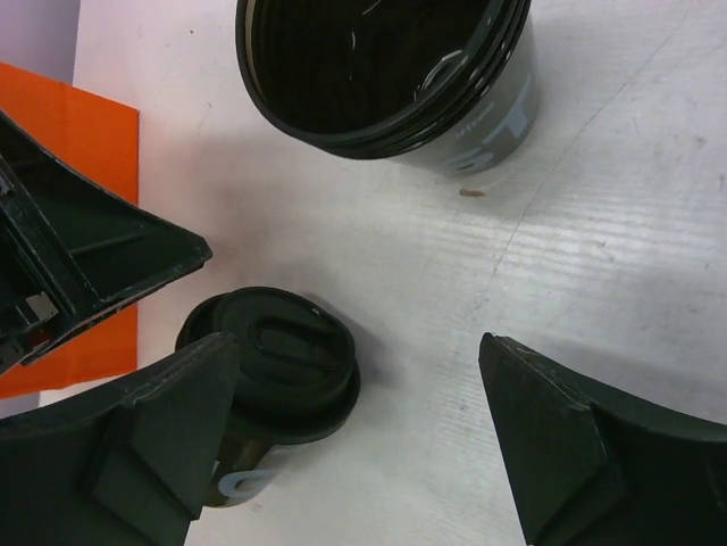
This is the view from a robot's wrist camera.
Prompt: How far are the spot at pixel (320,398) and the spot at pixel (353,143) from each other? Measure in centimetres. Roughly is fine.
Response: ~12 cm

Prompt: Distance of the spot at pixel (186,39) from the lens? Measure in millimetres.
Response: ~335 mm

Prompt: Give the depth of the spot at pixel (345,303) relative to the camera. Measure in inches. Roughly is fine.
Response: ~10 in

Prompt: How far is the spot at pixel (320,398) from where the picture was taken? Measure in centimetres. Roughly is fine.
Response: ~20 cm

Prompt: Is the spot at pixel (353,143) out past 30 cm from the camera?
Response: nope

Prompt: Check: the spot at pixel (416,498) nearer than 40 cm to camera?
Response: yep

